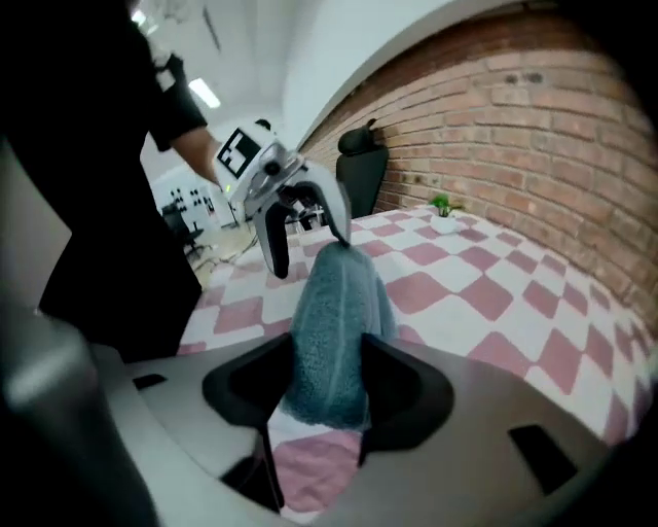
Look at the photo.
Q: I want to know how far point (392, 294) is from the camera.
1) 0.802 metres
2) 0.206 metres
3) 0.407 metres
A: 2
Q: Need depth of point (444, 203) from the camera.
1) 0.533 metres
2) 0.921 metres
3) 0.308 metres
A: 3
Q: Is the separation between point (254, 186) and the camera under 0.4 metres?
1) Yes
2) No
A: 1
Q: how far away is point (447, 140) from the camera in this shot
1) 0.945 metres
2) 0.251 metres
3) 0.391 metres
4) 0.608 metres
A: 3
